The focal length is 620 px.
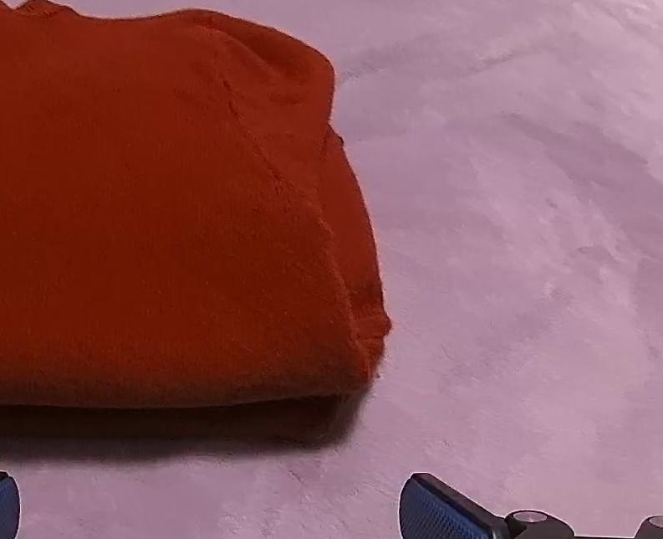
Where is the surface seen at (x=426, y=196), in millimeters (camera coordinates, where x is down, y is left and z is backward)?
(-36, -48, -303)

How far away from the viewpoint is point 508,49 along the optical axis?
1.342ft

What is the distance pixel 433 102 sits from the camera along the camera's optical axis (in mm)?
355

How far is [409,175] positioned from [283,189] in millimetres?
110

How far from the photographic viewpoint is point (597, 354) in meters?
0.261

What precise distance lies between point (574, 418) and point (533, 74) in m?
0.250

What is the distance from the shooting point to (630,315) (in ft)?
0.915

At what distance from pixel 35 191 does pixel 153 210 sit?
45 mm

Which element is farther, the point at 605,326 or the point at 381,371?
the point at 605,326

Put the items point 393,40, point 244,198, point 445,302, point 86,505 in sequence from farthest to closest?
point 393,40, point 445,302, point 244,198, point 86,505

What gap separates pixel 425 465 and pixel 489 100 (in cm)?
23.8

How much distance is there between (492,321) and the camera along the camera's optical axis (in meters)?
0.262

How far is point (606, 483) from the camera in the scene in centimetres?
22.2

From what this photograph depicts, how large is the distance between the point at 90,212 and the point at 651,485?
0.244 m

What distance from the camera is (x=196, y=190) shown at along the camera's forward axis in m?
0.214

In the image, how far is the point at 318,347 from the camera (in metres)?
0.191

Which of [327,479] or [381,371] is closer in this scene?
[327,479]

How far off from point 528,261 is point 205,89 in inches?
6.61

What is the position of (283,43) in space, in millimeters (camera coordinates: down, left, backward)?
(-120, 21, -314)

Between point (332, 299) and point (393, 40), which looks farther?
point (393, 40)

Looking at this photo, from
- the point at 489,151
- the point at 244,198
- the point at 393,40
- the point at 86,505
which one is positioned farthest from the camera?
the point at 393,40

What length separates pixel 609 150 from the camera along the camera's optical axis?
14.21 inches

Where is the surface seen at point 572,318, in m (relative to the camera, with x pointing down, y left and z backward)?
(0.020, -0.112, -0.271)
